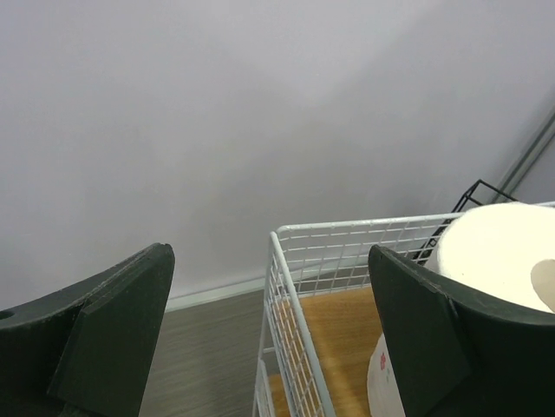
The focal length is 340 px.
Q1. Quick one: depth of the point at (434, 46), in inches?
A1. 19.9 inches

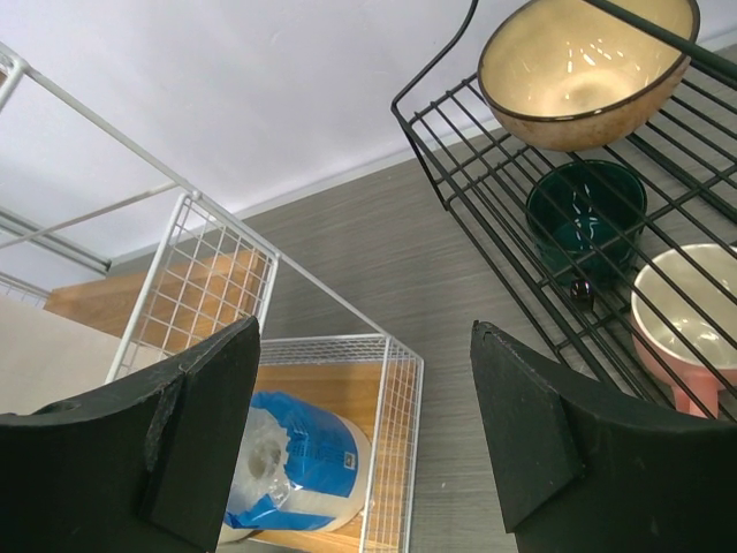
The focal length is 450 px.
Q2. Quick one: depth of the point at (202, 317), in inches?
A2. 11.3 inches

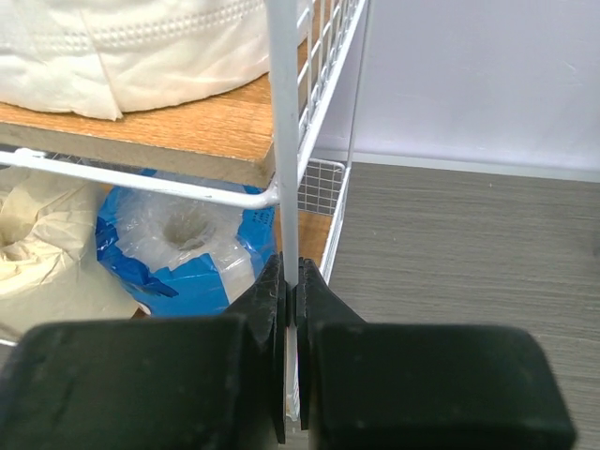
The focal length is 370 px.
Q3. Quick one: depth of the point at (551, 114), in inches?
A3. 16.2 inches

